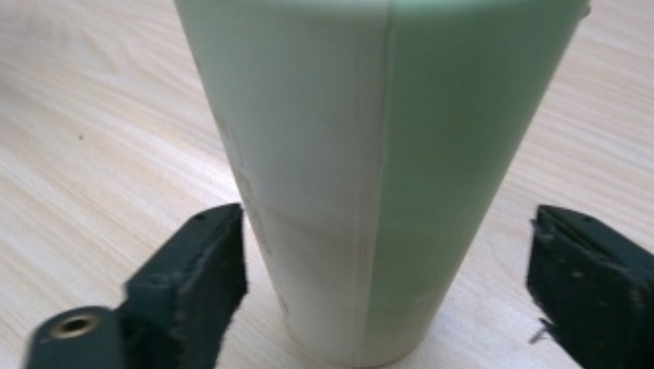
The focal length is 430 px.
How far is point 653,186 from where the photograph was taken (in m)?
0.253

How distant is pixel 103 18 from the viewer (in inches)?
14.72

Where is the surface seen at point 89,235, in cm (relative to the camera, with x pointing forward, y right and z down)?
(24.5, -13.2, 2.9)

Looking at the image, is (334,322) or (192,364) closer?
(192,364)

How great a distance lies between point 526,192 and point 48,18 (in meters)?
0.401

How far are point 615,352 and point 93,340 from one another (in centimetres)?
8.2

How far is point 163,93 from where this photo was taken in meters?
0.316

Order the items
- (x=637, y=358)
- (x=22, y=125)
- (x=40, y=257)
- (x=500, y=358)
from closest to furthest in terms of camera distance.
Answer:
(x=637, y=358), (x=500, y=358), (x=40, y=257), (x=22, y=125)

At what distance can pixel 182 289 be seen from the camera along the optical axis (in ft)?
0.226

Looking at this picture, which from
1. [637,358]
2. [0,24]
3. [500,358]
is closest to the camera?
[637,358]

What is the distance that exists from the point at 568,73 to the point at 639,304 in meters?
0.304

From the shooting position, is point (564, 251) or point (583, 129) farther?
point (583, 129)

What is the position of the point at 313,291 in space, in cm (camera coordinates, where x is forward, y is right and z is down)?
(13.5, -0.4, 3.4)

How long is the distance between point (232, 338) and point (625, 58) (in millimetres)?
352

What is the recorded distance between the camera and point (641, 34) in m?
0.346

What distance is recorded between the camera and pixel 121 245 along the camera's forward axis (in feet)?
0.789

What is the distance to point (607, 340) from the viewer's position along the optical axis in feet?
0.231

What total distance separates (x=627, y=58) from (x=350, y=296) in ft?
1.085

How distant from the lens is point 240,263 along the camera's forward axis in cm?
9.6

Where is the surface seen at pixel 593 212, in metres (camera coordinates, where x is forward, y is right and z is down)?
(0.244, 0.157, 0.016)

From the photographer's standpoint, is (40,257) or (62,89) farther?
(62,89)

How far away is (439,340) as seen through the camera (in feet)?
0.663

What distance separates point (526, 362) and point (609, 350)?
14.3 centimetres
